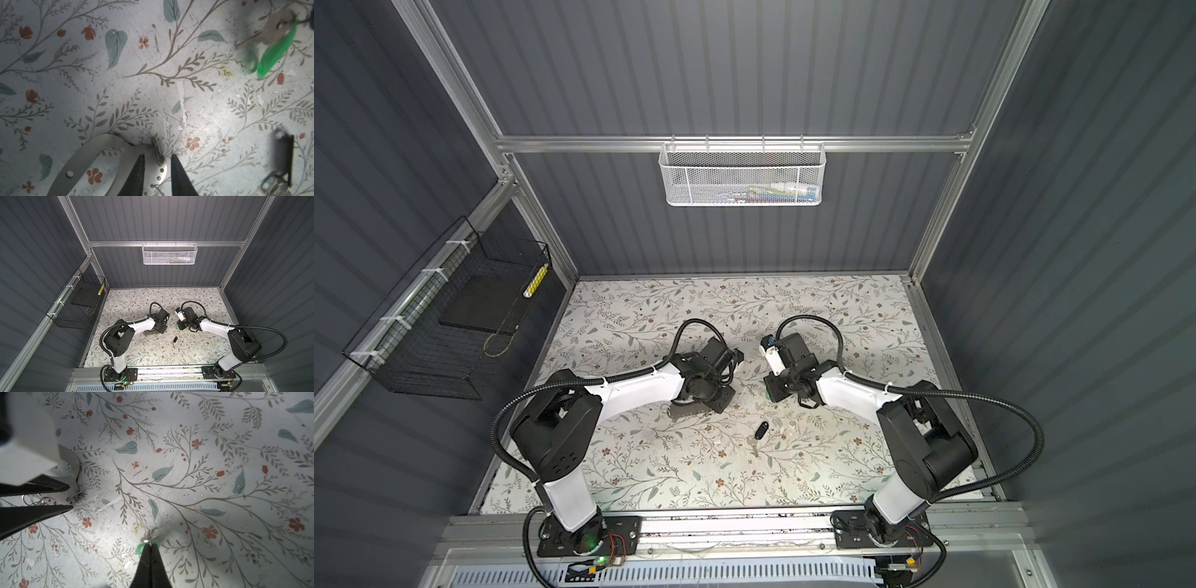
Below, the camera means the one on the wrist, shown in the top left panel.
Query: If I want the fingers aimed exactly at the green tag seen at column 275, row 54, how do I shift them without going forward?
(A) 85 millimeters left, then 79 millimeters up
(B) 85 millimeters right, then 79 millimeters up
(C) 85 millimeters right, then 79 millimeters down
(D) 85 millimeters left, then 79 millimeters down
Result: (B)
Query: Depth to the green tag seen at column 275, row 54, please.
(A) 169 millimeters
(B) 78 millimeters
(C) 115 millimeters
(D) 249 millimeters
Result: (B)
